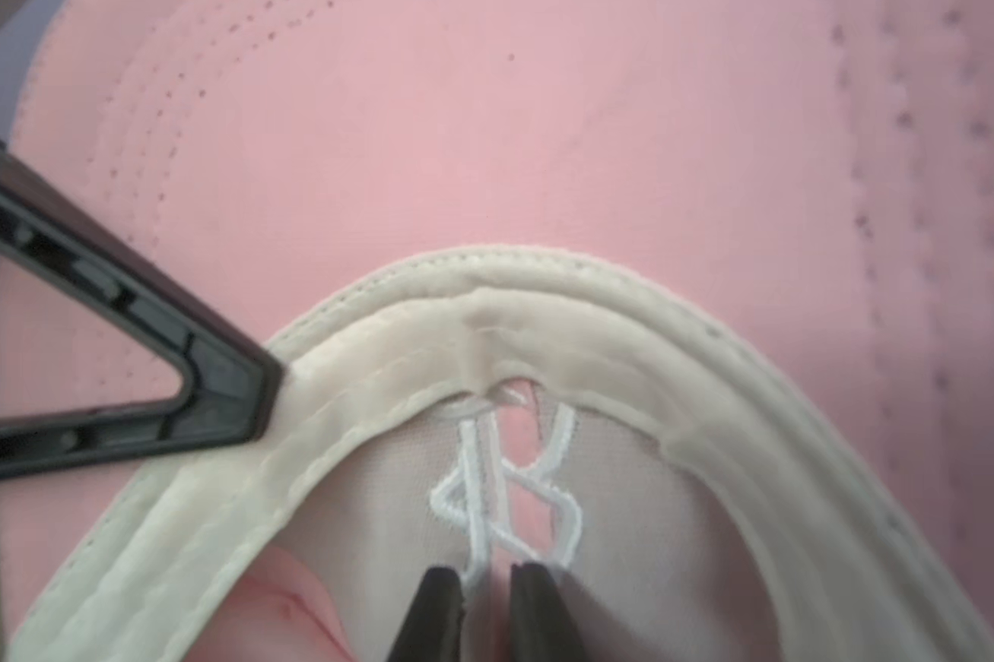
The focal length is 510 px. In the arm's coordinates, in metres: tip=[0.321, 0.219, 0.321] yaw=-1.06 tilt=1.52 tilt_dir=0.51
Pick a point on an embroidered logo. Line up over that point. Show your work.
Embroidered logo: at (504, 481)
Going straight down, the gripper lands at: (465, 591)
Gap right in the picture ≈ 0.005 m
Gap up in the picture ≈ 0.006 m
Picture right, in the arm's axes = (cos(yaw), sin(yaw)) = (cos(-1.06), sin(-1.06)) = (0.489, -0.872)
Picture up, in the arm's axes = (-sin(yaw), cos(yaw)) = (0.872, 0.489)
Move = gap right × picture right + gap up × picture up = 0.005 × (0.489, -0.872) + 0.006 × (0.872, 0.489) = (0.008, -0.001) m
Target = tip + move = (0.321, 0.219) + (0.008, -0.001) = (0.329, 0.218) m
Length of the move = √(0.008² + (-0.001)²) = 0.008 m
Lined up before moving (within 0.02 m)? 0.008 < 0.02, so yes
